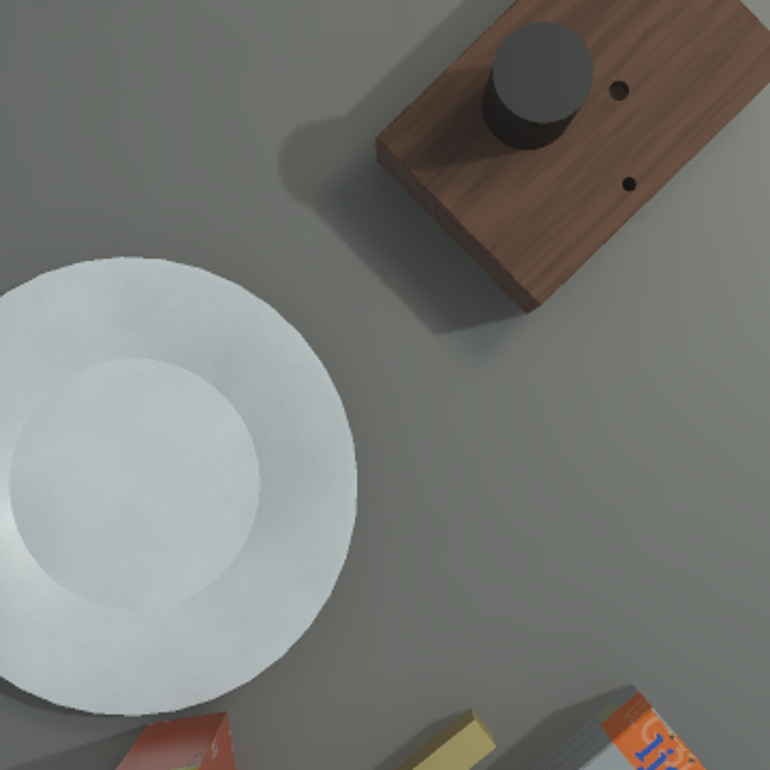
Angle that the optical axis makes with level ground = 89 degrees
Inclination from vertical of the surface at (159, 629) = 63 degrees
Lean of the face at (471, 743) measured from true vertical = 89 degrees
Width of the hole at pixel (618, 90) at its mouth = 0.6 centimetres
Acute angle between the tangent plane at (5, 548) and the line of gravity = 63 degrees
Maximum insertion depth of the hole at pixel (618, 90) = 0.7 centimetres
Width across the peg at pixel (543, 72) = 2.9 centimetres
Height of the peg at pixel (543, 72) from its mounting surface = 4.5 centimetres
